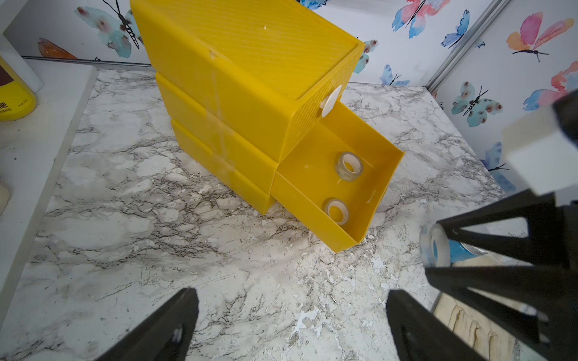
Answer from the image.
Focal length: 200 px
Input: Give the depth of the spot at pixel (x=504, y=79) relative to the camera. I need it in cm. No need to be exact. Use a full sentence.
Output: The depth of the spot at pixel (x=504, y=79) is 59 cm.
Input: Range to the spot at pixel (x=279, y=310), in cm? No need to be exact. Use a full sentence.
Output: The spot at pixel (x=279, y=310) is at a depth of 30 cm.
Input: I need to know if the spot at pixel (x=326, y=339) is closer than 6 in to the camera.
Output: Nope
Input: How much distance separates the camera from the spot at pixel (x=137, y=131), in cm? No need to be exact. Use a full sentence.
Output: The spot at pixel (x=137, y=131) has a depth from the camera of 39 cm.
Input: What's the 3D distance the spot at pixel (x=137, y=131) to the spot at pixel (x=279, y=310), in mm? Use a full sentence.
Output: Going straight from the spot at pixel (x=137, y=131) to the spot at pixel (x=279, y=310) covers 398 mm.
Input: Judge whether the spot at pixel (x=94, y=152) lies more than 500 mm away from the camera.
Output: Nope
